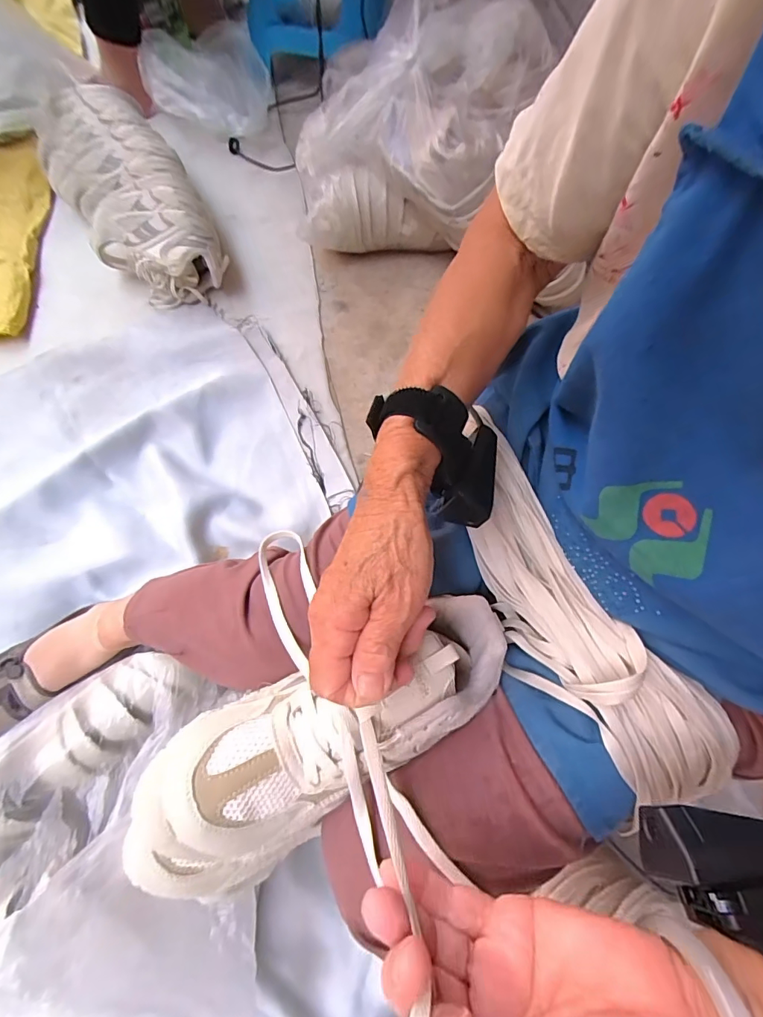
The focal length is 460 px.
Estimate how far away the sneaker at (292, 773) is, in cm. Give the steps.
Edges: (129, 879), (487, 603)
Actual span parallel to the image plane: about 29.3 cm
Apparent span = sqrt((487 - 129)^2 + (879 - 603)^2) = 452 px
Depth = focal length * actual span / apparent span = 460 * 29.3 / 452 = 29.8 cm
